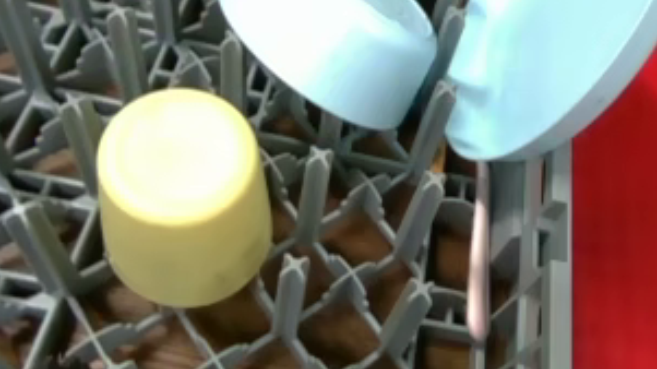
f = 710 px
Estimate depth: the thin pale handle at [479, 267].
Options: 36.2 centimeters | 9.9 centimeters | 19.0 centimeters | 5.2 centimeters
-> 36.2 centimeters
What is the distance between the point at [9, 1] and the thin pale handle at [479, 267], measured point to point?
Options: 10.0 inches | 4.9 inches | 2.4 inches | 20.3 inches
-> 10.0 inches
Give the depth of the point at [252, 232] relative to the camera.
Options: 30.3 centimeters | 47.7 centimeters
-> 30.3 centimeters
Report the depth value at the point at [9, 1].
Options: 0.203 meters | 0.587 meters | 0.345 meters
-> 0.345 meters
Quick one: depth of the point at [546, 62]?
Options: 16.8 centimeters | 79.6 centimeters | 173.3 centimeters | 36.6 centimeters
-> 36.6 centimeters
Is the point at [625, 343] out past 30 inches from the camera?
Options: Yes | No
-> No
